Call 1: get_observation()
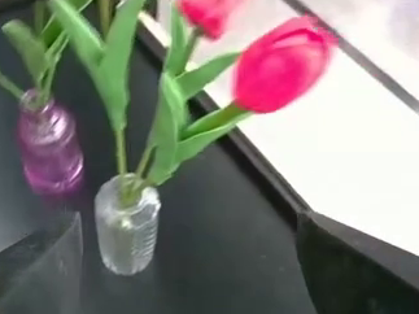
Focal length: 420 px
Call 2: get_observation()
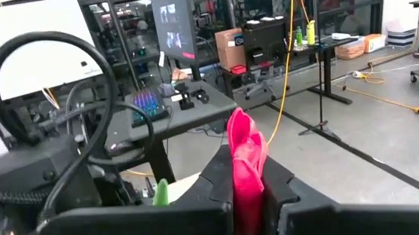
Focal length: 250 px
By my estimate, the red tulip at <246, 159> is nine centimetres from the camera.
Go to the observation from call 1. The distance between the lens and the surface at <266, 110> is nineteen centimetres.
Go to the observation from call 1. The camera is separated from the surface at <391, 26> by two hundred seventeen centimetres.
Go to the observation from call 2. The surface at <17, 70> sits two hundred sixty-nine centimetres from the camera.
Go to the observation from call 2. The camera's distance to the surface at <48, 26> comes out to two hundred sixty-five centimetres.
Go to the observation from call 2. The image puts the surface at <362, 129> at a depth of two hundred thirty-six centimetres.
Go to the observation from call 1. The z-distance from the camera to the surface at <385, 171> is one hundred seventy centimetres.
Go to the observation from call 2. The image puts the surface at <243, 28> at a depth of two hundred twenty-one centimetres.
